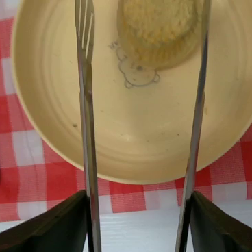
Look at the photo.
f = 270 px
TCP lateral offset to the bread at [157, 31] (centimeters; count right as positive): 1.1
